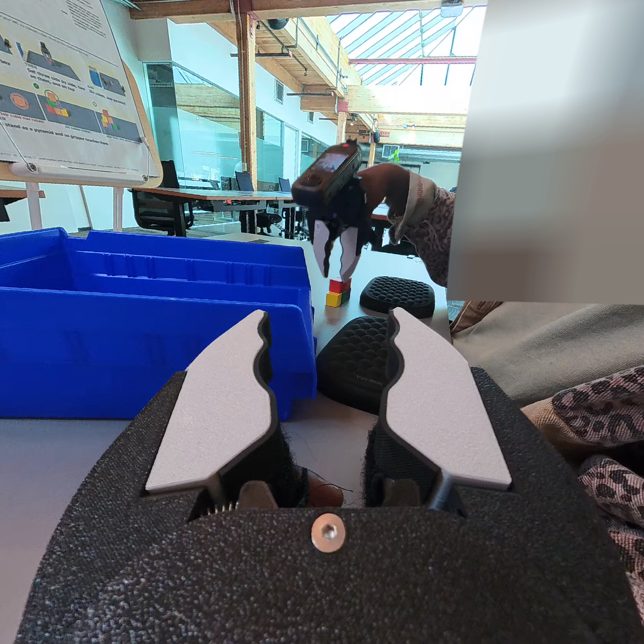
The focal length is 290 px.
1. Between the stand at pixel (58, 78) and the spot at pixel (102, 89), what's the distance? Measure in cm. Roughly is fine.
Around 8 centimetres, point to point.
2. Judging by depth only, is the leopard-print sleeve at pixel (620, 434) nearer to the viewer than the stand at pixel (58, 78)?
Yes
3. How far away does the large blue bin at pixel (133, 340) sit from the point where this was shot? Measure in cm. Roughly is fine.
Maybe 18 centimetres.
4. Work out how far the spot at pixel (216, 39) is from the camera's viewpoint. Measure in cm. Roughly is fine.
The camera is 502 centimetres from the spot at pixel (216, 39).
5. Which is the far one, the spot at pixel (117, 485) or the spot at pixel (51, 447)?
The spot at pixel (51, 447) is farther.
